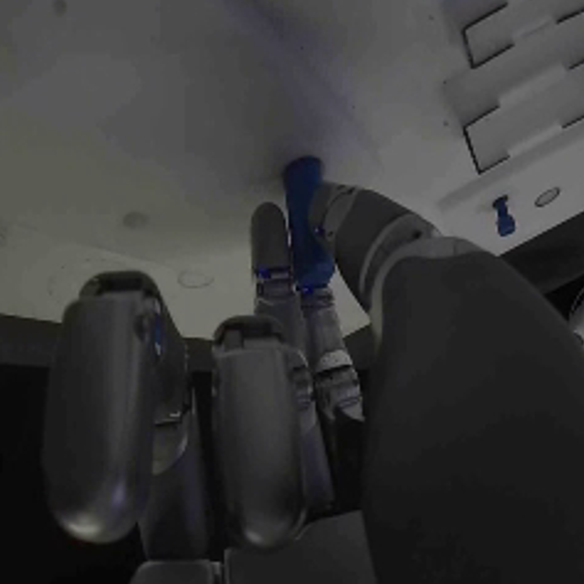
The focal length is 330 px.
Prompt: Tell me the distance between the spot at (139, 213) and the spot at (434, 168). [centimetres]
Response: 14.9 centimetres

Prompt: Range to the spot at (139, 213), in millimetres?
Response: 132 millimetres

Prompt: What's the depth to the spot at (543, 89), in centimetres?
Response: 10.1 centimetres

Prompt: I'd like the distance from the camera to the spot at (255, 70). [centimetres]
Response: 9.5 centimetres

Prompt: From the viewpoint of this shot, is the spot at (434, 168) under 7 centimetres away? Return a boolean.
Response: false

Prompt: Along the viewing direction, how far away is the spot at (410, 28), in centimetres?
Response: 10.0 centimetres

